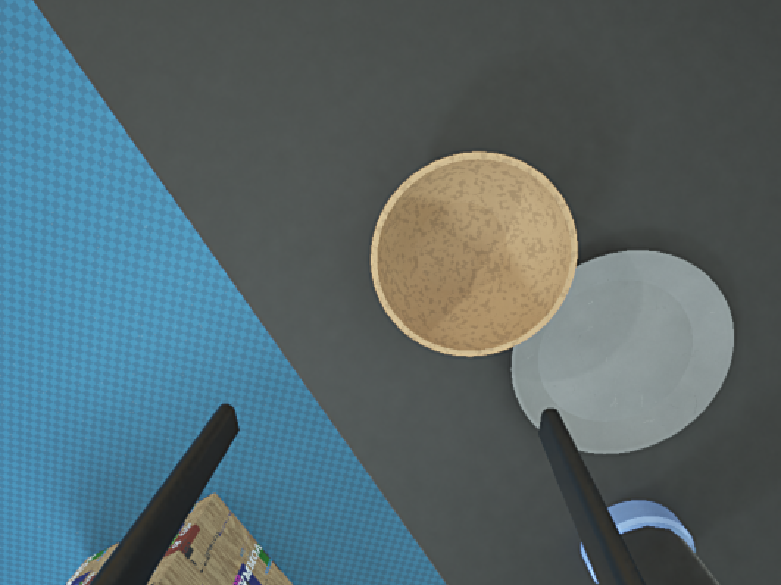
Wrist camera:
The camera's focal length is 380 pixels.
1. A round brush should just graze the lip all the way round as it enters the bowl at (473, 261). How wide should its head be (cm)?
11.4
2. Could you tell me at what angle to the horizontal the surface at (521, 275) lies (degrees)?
53
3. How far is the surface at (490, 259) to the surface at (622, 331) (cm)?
11.9
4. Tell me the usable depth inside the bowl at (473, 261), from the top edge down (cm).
4.9
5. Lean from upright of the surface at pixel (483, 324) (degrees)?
27
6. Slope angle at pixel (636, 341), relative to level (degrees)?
0
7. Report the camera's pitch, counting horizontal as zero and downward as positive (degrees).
75
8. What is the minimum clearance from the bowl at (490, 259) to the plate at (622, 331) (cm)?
1.8
